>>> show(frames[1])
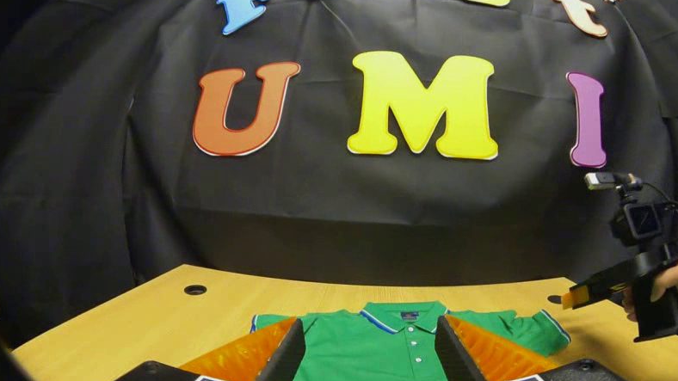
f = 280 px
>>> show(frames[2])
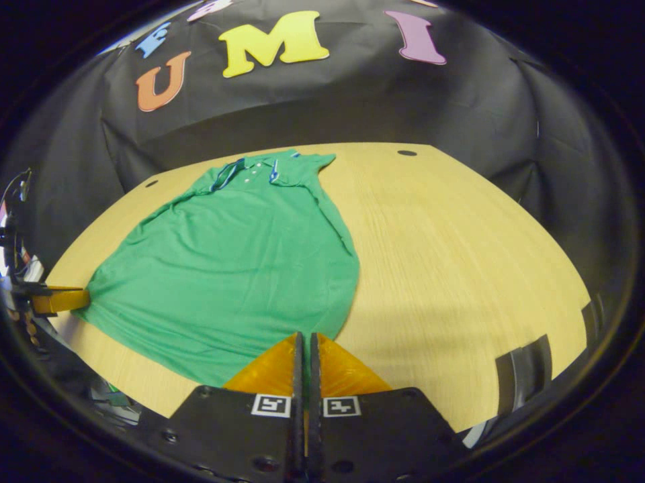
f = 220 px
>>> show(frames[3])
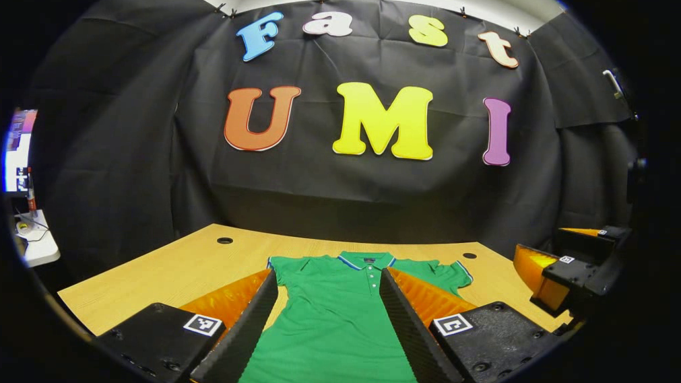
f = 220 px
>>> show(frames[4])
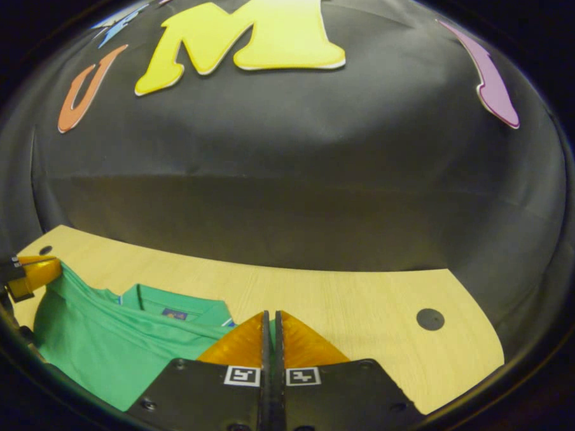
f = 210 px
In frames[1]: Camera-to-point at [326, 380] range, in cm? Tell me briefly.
Close to 25.2cm.
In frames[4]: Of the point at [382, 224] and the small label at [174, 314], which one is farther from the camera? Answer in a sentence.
That would be the point at [382, 224].
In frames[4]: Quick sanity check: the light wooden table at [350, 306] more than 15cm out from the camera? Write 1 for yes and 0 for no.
1
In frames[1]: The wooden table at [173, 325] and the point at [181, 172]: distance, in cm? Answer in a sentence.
I'd say 44.9cm.
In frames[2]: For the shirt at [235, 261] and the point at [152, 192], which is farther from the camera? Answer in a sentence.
The point at [152, 192] is further away.
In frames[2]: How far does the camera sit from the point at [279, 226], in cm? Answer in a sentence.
The point at [279, 226] sits about 27.3cm away.
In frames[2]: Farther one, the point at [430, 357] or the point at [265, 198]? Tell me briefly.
the point at [265, 198]
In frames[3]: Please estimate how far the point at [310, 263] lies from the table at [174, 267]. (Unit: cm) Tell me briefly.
About 34.8cm.
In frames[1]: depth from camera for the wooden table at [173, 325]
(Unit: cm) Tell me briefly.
Maybe 34.9cm.
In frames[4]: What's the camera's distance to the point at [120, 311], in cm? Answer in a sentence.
The depth is 16.8cm.
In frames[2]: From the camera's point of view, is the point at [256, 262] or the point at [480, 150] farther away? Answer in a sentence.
The point at [480, 150] is deeper.
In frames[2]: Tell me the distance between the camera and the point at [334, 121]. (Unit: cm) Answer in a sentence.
It's roughly 56.9cm from the lens.
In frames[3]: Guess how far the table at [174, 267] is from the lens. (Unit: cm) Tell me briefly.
36.9cm, roughly.
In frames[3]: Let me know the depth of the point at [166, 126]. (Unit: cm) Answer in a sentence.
Its depth is about 62.0cm.
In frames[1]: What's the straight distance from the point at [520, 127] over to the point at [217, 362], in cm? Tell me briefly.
About 69.7cm, straight-line.
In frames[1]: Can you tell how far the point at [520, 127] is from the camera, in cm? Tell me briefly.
Looks like 52.9cm.
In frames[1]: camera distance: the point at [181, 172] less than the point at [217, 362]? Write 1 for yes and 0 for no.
0
